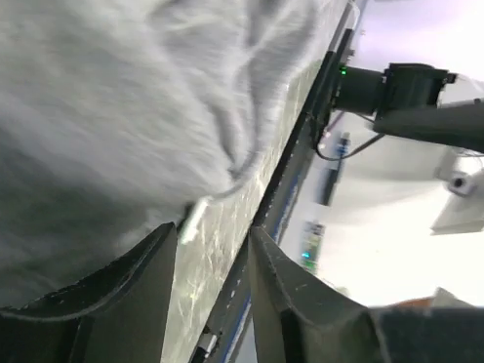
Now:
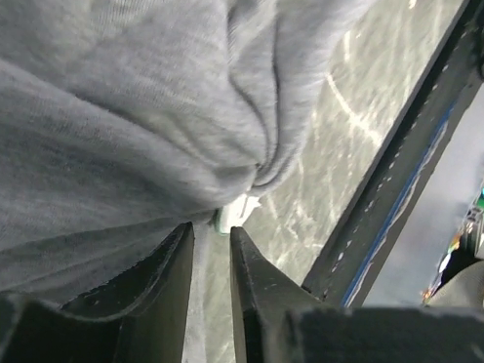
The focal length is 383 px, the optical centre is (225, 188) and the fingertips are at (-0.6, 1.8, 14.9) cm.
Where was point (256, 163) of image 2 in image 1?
[232, 168]
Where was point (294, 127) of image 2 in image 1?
[263, 138]
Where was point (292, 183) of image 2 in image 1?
[216, 214]
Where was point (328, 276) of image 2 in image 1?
[223, 313]
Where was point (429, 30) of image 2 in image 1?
[293, 109]
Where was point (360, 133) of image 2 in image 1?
[254, 180]
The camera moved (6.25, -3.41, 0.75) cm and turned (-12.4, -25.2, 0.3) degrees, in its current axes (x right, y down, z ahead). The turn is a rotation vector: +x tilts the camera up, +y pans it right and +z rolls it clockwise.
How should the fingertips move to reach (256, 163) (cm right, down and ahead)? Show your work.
Same point in image 1: (232, 168)
Lens distortion: small
Without the rotation = (232, 168) rotated by (12.4, 25.2, -0.3) degrees = (418, 73)
Parallax in x = 418 − 256 = 162 px
Pixels from centre = 418 − 225 = 193 px
Depth = (focal length × move right − pixels from centre × move ahead) ÷ parallax = (383 × 6.25 − 193 × 0.75) ÷ 162 = (2393.75 − 144.75) ÷ 162 = 2249 ÷ 162 = 13.9 cm
Right of the camera = (x − centre x) × depth ÷ focal length = (256 − 225) × 13.9 ÷ 383 = 1.1 cm
Down from the camera = (y − centre y) × depth ÷ focal length = (163 − 188) × 13.9 ÷ 383 = -0.9 cm
From the fingertips = (right, down, depth) − fingertips = (1.1, -0.9, 13.9) − (-0.6, 1.8, 14.9) = (1.7, -2.7, -1.0) cm
Would closing now pinch that exact spot? no
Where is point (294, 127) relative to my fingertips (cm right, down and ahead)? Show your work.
Same point in image 1: (263, 138)
Lens distortion: small
Without the rotation = (263, 138) rotated by (12.4, 25.2, -0.3) degrees = (463, 31)
Parallax in x = 463 − 294 = 169 px
Pixels from centre = 463 − 225 = 238 px
Depth = (focal length × move right − pixels from centre × move ahead) ÷ parallax = (383 × 6.25 − 238 × 0.75) ÷ 169 = (2393.75 − 178.5) ÷ 169 = 2215.25 ÷ 169 = 13.1 cm
Right of the camera = (x − centre x) × depth ÷ focal length = (294 − 225) × 13.1 ÷ 383 = 2.4 cm
Down from the camera = (y − centre y) × depth ÷ focal length = (127 − 188) × 13.1 ÷ 383 = -2.1 cm
From the fingertips = (right, down, depth) − fingertips = (2.4, -2.1, 13.1) − (-0.6, 1.8, 14.9) = (3.0, -3.9, -1.8) cm
Would closing now pinch that exact spot? no
